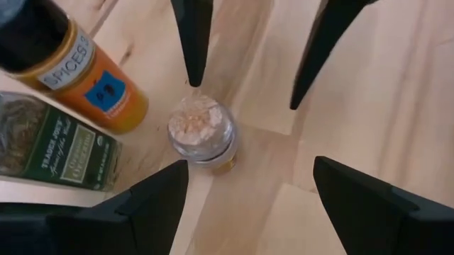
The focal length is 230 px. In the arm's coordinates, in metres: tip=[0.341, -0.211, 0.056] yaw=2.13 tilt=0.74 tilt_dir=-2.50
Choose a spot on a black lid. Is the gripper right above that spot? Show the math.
Black lid: pixel (33, 20)
Where the gripper would land: (250, 189)
Gap right in the image ≈ -0.098 m
Gap up in the image ≈ 0.064 m
Image right, in the arm's axes = (cos(yaw), sin(yaw)) = (cos(2.13), sin(2.13)) = (-0.531, 0.848)
Image up, in the arm's axes = (-sin(yaw), cos(yaw)) = (-0.848, -0.531)
Move = gap right · image right + gap up · image up = -0.098 · (-0.531, 0.848) + 0.064 · (-0.848, -0.531) = (-0.002, -0.117) m
Target = tip + move = (0.341, -0.211) + (-0.002, -0.117) = (0.339, -0.328) m
Length of the move = √((-0.002)² + (-0.117)²) = 0.117 m
Lined up (within 0.02 m)? 0.117 ≥ 0.02, so no
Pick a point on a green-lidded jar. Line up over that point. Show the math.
Green-lidded jar: pixel (55, 151)
Where the gripper would land: (250, 189)
Gap right in the image ≈ -0.111 m
Gap up in the image ≈ 0.014 m
Image right, in the arm's axes = (cos(yaw), sin(yaw)) = (cos(2.13), sin(2.13)) = (-0.531, 0.848)
Image up, in the arm's axes = (-sin(yaw), cos(yaw)) = (-0.848, -0.531)
Move = gap right · image right + gap up · image up = -0.111 · (-0.531, 0.848) + 0.014 · (-0.848, -0.531) = (0.047, -0.102) m
Target = tip + move = (0.341, -0.211) + (0.047, -0.102) = (0.388, -0.313) m
Length of the move = √(0.047² + (-0.102)²) = 0.112 m
Lined up before the move (within 0.02 m)? 0.112 ≥ 0.02, so no
